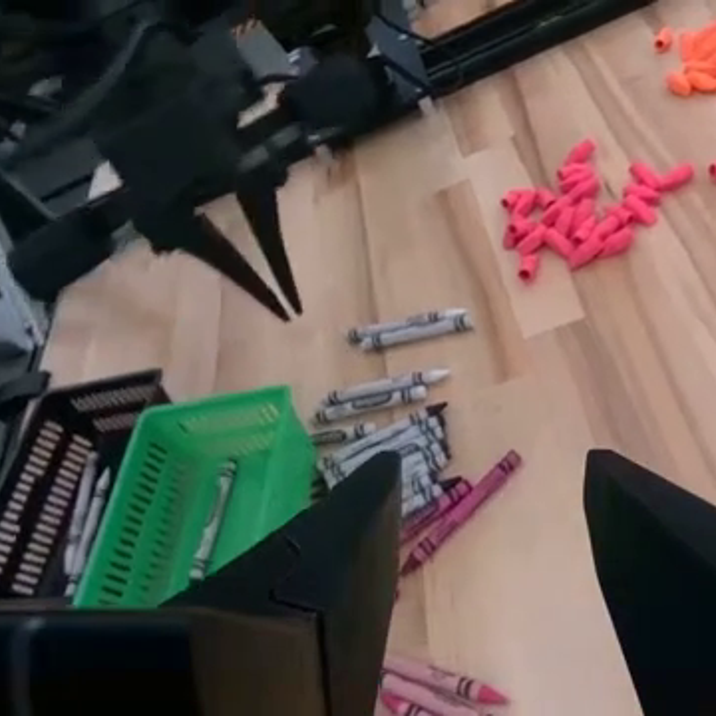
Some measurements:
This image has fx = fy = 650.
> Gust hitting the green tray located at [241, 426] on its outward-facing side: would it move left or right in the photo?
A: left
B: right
B
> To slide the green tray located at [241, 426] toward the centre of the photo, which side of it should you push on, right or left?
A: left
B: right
A
